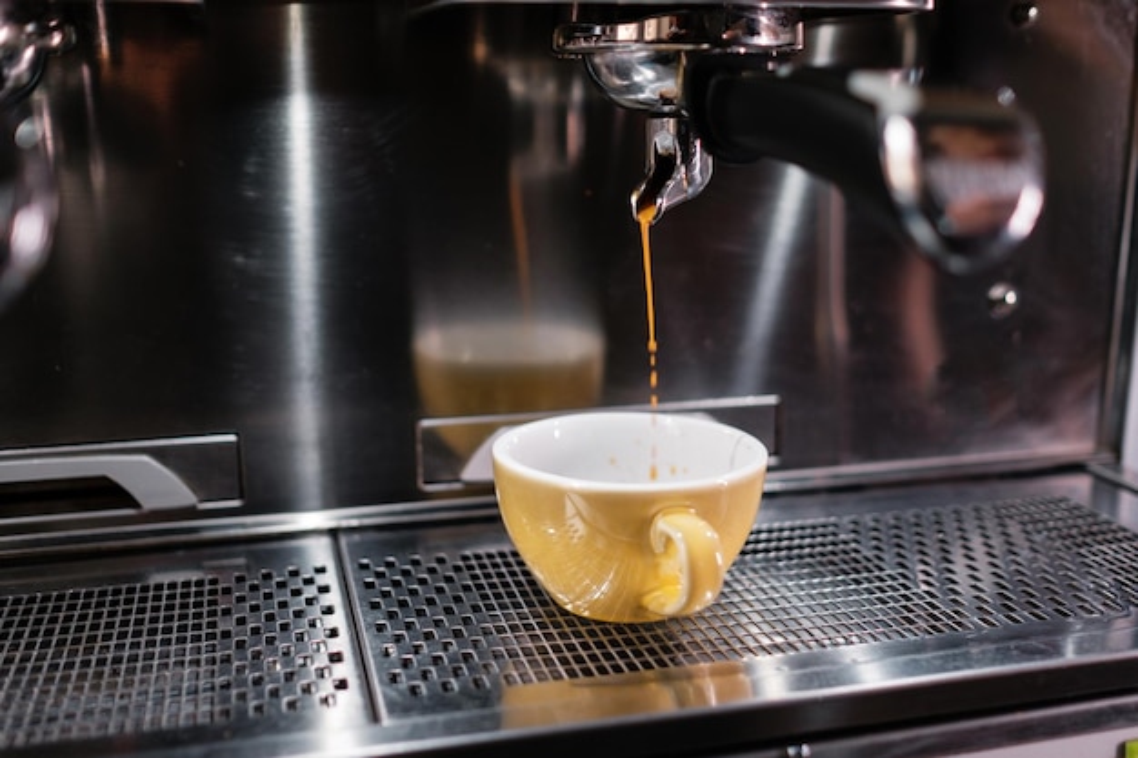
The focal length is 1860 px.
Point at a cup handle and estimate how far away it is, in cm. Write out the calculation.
Position in the image: (684, 564)
Opposite edges: (680, 615), (686, 508)
Span in pixels = sqrt((686 - 680)^2 + (615 - 508)^2) = 107 px
True span ≈ 3.3 cm
Depth = focal length * true span / span in pixels = 1860 * 3.3 / 107 = 57.4 cm
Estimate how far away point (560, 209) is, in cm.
70.5
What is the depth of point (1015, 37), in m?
0.740
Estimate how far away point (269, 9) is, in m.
0.662
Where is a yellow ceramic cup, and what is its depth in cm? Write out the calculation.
Position in the image: (628, 508)
Opposite edges: (500, 504), (755, 515)
Span in pixels = sqrt((755 - 500)^2 + (515 - 504)^2) = 255 px
True span ≈ 8.2 cm
Depth = focal length * true span / span in pixels = 1860 * 8.2 / 255 = 59.8 cm
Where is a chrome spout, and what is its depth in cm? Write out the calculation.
Position in the image: (669, 168)
Opposite edges: (651, 222), (686, 120)
Span in pixels = sqrt((686 - 651)^2 + (222 - 120)^2) = 108 px
True span ≈ 3.6 cm
Depth = focal length * true span / span in pixels = 1860 * 3.6 / 108 = 62.0 cm
